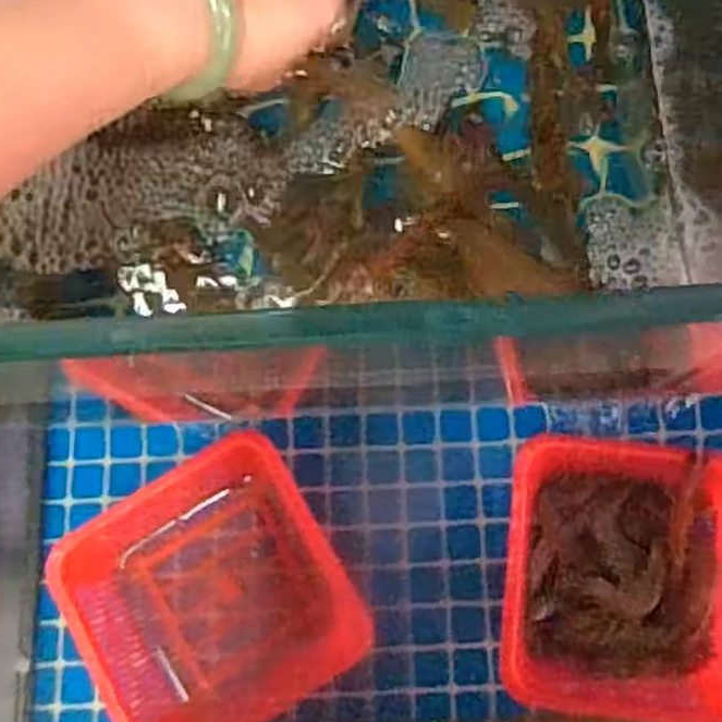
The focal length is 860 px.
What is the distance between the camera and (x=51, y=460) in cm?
78.3

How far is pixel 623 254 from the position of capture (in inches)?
13.79

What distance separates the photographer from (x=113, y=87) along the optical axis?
0.318 meters

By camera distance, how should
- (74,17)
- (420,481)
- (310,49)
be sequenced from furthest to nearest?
(420,481) > (310,49) > (74,17)

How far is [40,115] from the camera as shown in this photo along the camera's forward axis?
0.296 m

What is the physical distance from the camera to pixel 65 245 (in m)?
0.378

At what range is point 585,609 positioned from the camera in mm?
665

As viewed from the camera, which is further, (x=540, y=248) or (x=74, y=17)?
(x=540, y=248)

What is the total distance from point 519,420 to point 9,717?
1.515 feet

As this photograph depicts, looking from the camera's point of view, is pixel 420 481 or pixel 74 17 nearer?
pixel 74 17

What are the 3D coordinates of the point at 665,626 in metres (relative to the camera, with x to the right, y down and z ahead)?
(0.237, 0.200, 0.671)

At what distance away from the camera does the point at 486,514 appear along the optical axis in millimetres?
733

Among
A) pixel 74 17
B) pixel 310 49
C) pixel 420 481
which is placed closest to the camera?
pixel 74 17

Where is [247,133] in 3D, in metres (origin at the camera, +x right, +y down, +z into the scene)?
(-0.050, -0.104, 0.381)

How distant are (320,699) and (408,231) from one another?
0.452m

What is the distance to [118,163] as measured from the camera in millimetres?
383

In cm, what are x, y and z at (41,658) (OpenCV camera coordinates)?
(-25.6, 23.6, 75.6)

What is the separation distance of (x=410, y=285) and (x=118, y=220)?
0.133m

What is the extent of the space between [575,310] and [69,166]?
0.461 meters

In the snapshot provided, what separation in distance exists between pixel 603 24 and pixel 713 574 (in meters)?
0.446

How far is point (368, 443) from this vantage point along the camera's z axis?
75.8 centimetres

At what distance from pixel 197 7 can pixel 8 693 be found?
0.590 metres
